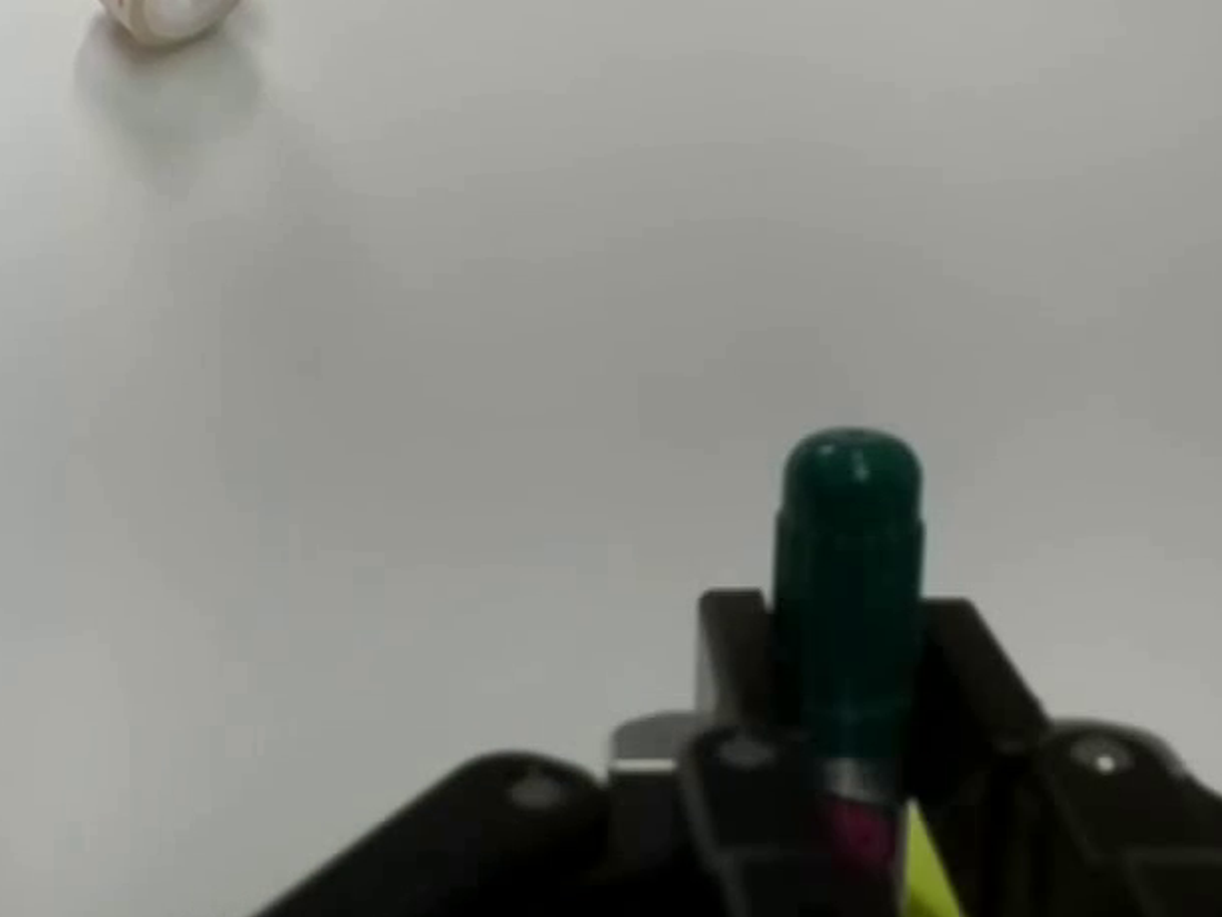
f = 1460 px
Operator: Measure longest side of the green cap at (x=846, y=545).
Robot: 4 cm
